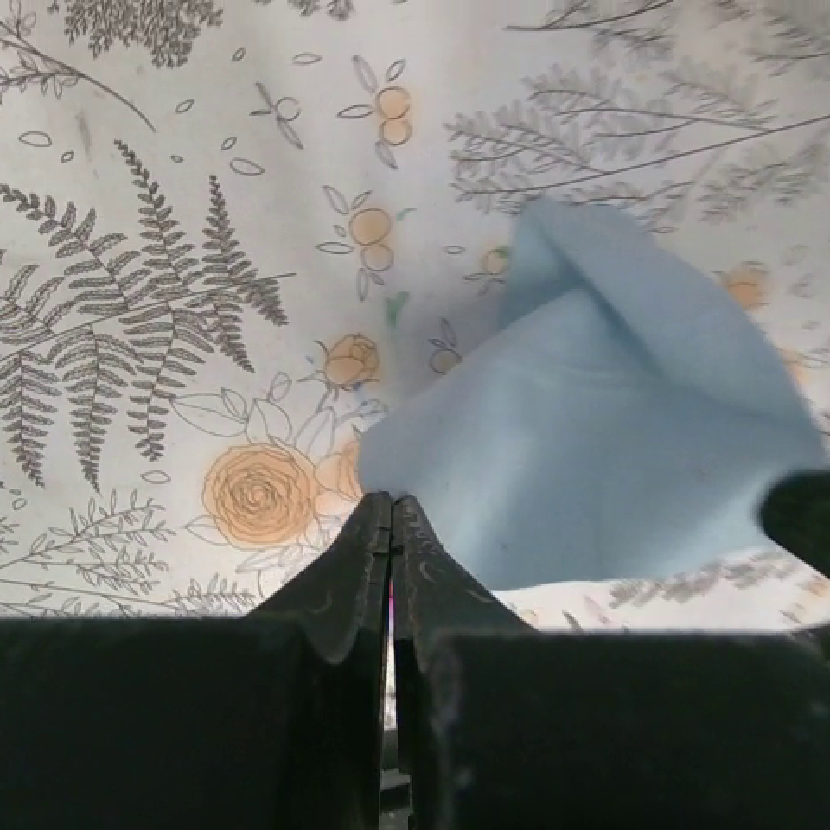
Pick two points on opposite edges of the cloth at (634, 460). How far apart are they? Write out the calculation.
True size ≈ 8.7 cm
Endpoints: (480, 343), (749, 547)
Size in pixels = √((749 − 480)² + (547 − 343)²) = 338 px
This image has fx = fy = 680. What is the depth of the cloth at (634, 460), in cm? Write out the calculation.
Distance = focal length × true size ÷ size in pixels = 680 × 8.7 ÷ 338 = 17.5 cm
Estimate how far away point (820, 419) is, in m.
0.257
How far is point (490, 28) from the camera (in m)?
0.200
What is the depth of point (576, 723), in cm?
3.1
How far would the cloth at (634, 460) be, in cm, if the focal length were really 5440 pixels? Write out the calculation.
Distance = focal length × true size ÷ size in pixels = 5440 × 8.7 ÷ 338 = 140.0 cm
